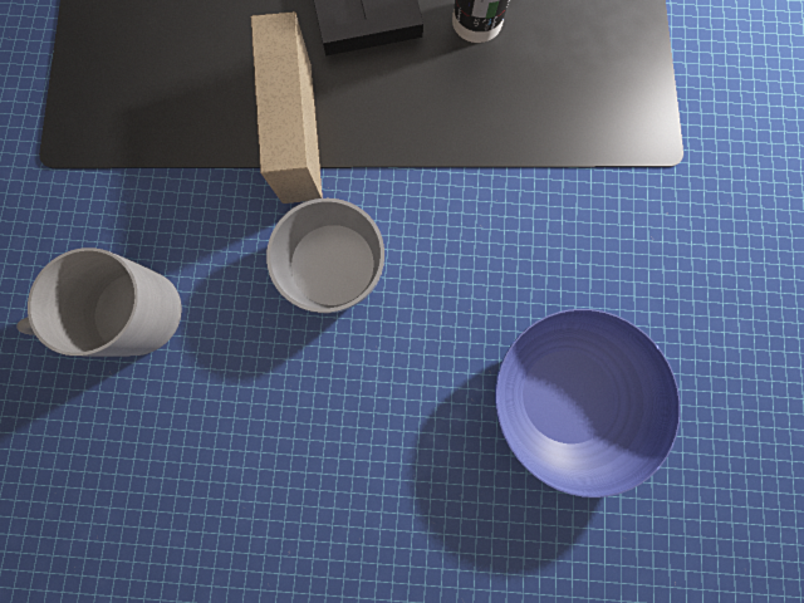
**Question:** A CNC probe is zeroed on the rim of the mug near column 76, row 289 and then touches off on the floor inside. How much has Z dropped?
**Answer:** approximately 2.9 in

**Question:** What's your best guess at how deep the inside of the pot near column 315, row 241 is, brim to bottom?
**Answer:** approximately 1.6 in

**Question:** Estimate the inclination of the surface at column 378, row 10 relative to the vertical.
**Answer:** approximately 90 degrees

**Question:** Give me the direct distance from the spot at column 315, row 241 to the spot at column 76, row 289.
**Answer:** approximately 9.0 in

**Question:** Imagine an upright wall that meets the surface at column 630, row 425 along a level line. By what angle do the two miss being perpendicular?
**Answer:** approximately 36 degrees

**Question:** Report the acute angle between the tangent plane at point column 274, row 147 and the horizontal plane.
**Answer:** approximately 0 degrees

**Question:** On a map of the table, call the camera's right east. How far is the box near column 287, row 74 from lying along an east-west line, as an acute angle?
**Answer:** approximately 84 degrees

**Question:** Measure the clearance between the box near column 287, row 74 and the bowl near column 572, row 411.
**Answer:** approximately 9.5 in

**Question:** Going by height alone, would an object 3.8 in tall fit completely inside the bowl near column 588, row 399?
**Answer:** no

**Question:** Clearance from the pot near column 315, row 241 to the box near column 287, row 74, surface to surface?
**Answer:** approximately 0.7 in

